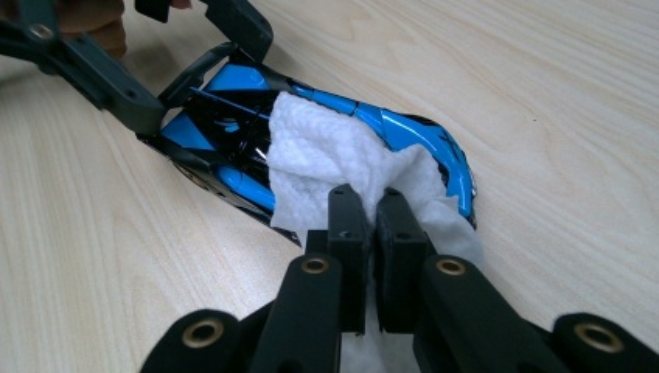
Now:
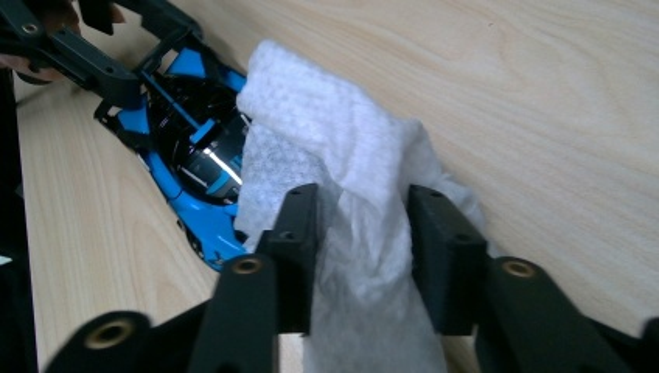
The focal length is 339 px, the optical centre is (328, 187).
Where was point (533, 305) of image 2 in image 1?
on the gripper
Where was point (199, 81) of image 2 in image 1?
moved
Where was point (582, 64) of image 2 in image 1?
[625, 180]
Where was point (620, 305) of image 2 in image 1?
out of view
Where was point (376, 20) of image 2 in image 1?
[417, 91]
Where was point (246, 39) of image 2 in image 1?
hidden
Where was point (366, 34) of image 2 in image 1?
[406, 104]
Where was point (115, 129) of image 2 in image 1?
moved
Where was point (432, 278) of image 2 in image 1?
on the gripper
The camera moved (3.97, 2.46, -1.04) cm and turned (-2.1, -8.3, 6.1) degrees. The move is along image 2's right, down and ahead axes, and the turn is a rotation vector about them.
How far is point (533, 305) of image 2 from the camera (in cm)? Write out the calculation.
Match in image 1: it moves with the camera, so can't triangulate
Depth ~ 5.4 cm
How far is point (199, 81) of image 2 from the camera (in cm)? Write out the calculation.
Match in image 1: it moved, so can't triangulate
Depth ~ 16.3 cm
